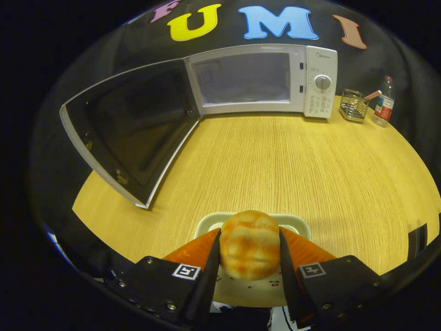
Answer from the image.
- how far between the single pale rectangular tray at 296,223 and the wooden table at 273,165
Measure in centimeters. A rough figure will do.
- That's roughly 13 cm.
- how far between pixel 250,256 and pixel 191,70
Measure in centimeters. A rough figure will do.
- That's roughly 45 cm.
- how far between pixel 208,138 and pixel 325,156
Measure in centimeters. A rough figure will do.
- That's roughly 28 cm.
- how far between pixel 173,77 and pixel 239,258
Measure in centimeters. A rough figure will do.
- That's roughly 41 cm.
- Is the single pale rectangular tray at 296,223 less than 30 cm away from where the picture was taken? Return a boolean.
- True
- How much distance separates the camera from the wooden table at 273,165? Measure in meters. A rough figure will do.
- Somewhere near 0.26 m.
